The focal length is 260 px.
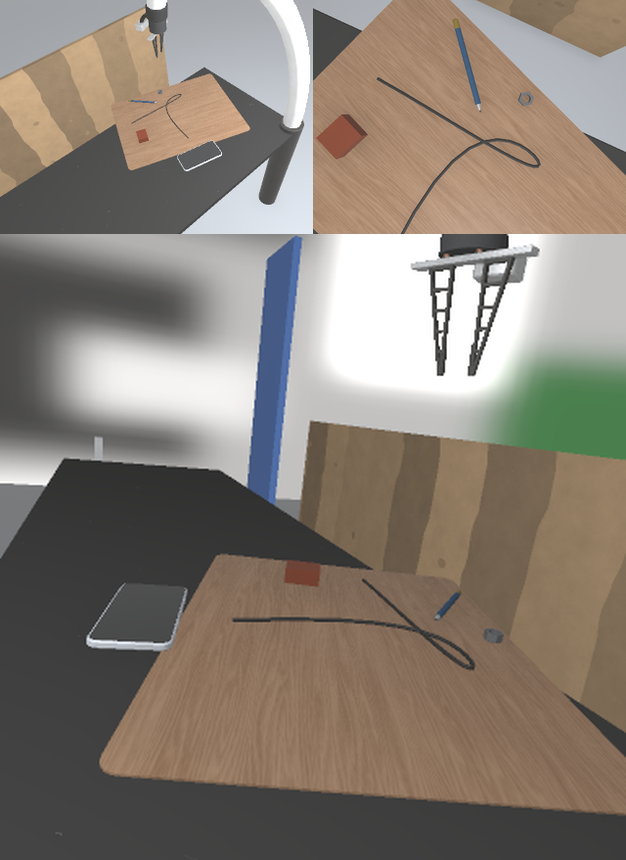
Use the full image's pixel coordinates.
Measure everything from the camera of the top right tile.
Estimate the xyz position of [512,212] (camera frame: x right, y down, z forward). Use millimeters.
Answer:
(64, 145, 391)

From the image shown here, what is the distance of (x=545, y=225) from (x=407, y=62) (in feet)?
1.056

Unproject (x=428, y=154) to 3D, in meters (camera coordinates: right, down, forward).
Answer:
(-0.061, 0.057, 0.393)

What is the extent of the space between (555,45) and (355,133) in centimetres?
85.2

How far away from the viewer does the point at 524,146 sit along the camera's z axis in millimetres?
385

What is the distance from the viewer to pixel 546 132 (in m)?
0.387

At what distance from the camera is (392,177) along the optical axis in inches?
15.56

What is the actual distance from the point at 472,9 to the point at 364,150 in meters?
0.787

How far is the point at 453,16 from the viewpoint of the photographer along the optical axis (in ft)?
1.274

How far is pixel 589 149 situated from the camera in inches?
15.19

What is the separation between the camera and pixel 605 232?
387mm

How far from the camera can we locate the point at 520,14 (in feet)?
3.126

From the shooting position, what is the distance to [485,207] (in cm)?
39.2

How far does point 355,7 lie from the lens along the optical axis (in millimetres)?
1020

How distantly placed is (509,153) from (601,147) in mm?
139

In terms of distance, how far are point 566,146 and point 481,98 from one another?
14.6cm

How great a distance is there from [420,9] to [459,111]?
0.162 m

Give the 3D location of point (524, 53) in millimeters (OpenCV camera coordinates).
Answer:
(213, -246, 1004)
